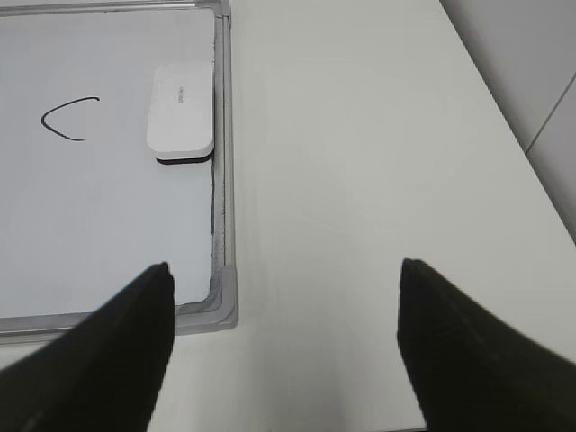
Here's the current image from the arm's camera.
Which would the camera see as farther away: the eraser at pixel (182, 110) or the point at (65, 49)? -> the point at (65, 49)
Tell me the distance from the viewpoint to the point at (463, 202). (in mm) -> 402 mm
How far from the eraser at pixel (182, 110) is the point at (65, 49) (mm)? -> 201 mm
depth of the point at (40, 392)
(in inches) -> 2.6 in
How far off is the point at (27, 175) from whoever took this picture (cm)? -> 41.7 cm
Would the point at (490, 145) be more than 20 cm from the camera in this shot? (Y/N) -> Y
